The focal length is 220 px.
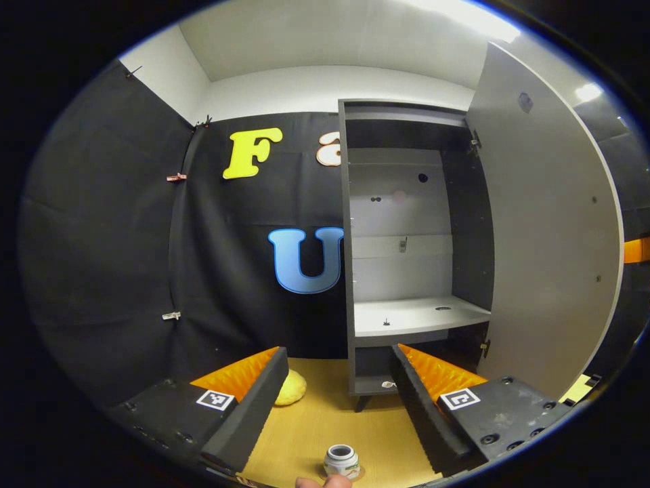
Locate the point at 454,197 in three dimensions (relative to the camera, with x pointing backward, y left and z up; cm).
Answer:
(-58.7, -41.1, 17.0)

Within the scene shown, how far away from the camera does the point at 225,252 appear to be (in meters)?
0.826

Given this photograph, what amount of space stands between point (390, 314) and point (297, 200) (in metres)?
0.592

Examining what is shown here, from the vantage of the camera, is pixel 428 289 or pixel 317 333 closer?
pixel 428 289

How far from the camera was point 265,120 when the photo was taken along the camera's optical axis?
2.968ft

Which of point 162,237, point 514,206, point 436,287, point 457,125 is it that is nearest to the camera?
point 514,206

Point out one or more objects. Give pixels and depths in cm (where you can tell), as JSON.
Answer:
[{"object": "tall dark-grey cabinet", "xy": [410, 230], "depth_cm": 64.4}, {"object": "small white bottle", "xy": [341, 459]}, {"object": "light wooden tabletop", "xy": [312, 434]}]

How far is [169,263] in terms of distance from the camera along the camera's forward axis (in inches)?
29.52

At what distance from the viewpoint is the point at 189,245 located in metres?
0.812

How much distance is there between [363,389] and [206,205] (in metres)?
0.947

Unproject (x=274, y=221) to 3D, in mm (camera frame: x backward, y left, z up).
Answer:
(-832, 199, 98)

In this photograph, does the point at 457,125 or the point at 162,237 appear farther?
the point at 162,237

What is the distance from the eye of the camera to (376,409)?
0.420m

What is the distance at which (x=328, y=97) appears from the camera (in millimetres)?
962

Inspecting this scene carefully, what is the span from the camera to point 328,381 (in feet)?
1.967

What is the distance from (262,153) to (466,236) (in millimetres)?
884

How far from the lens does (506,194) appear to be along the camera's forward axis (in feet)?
1.058

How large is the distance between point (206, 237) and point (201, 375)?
2.434ft
